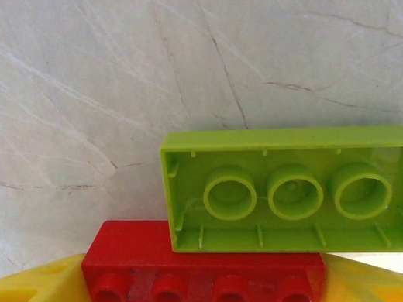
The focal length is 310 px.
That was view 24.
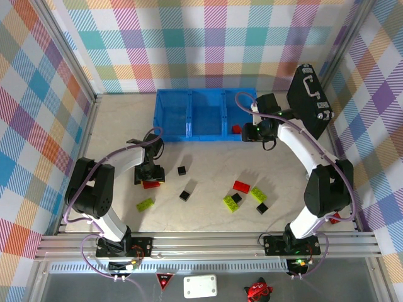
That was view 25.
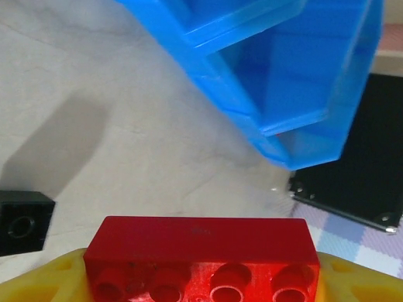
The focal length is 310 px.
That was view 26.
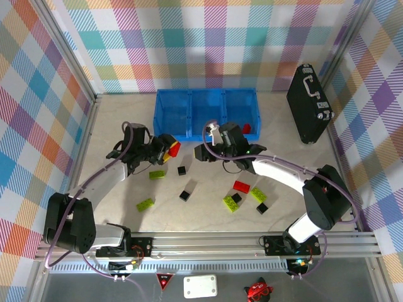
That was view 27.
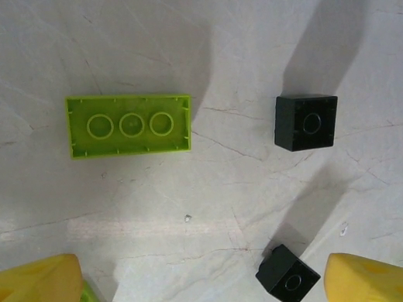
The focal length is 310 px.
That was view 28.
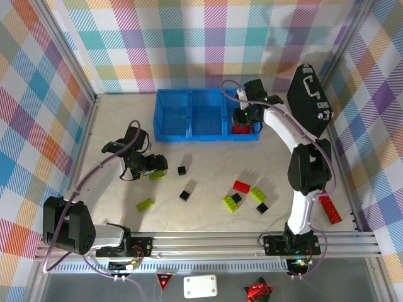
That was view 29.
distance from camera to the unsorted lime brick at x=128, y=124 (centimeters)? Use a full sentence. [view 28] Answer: Along the camera's viewing axis, the unsorted lime brick at x=128, y=124 is 16.1 cm out.
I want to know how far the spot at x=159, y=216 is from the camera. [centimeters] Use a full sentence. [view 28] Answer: The camera depth at the spot at x=159, y=216 is 19.1 cm.
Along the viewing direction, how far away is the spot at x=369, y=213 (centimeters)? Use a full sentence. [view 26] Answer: The distance from the camera to the spot at x=369, y=213 comes out to 56.2 cm.
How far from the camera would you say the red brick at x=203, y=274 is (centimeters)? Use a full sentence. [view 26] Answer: The distance between the lens and the red brick at x=203, y=274 is 7.8 cm.
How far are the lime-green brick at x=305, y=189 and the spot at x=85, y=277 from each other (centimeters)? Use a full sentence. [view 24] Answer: The distance of the lime-green brick at x=305, y=189 from the spot at x=85, y=277 is about 6.3 cm.
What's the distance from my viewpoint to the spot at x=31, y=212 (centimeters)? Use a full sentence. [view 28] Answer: The range from the camera to the spot at x=31, y=212 is 16.6 cm.
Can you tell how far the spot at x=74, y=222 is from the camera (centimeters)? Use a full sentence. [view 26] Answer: The photo places the spot at x=74, y=222 at a depth of 22.4 cm.
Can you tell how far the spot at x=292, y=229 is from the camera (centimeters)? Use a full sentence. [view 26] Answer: The camera is separated from the spot at x=292, y=229 by 8.7 cm.
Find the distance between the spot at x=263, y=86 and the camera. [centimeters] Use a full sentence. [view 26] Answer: In camera coordinates, the spot at x=263, y=86 has a depth of 31.2 cm.
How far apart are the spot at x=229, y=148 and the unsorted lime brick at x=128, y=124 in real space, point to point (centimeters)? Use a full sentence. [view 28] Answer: The distance of the spot at x=229, y=148 from the unsorted lime brick at x=128, y=124 is about 6.7 cm.
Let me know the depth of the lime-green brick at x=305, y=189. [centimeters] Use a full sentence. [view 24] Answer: The lime-green brick at x=305, y=189 is at a depth of 7.6 cm.
